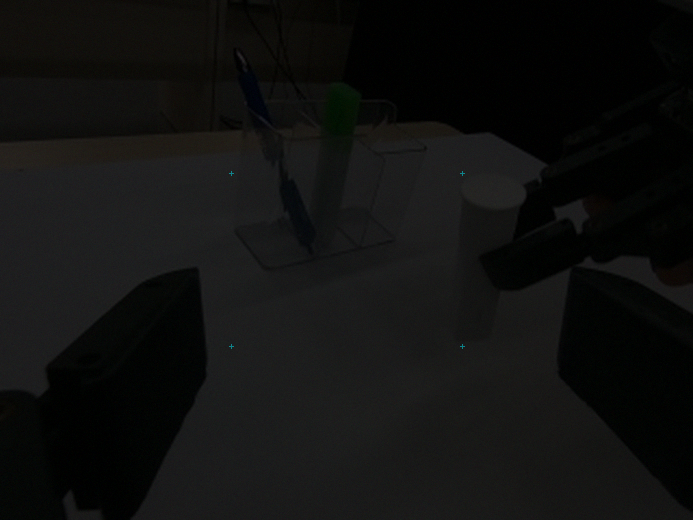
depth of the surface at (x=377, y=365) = 287 millimeters
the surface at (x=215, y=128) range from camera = 1761 millimeters
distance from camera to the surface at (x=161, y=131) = 2069 millimeters
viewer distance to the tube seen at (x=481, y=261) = 208 millimeters
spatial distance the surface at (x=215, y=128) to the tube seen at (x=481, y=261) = 1720 millimeters
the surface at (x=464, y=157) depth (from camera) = 604 millimeters
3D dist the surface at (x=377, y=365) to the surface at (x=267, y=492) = 102 millimeters
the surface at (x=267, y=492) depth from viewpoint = 210 millimeters
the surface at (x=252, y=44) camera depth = 1610 millimeters
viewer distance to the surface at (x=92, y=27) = 1403 millimeters
